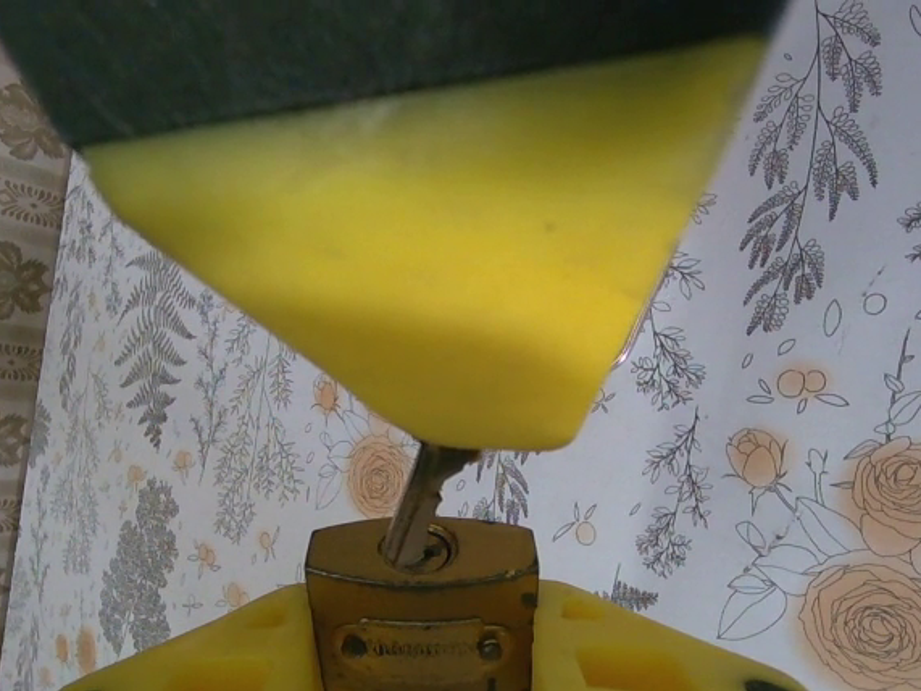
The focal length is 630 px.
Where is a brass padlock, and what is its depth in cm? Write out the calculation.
Position in the image: (431, 638)
Opposite edges: (313, 616), (533, 616)
Apparent size = 533 - 313 = 220 px
Physical size ≈ 2.8 cm
Depth = focal length · physical size / apparent size = 630 · 2.8 / 220 = 8.0 cm
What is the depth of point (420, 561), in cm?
7.9
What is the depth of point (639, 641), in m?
0.072
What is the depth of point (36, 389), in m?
0.580
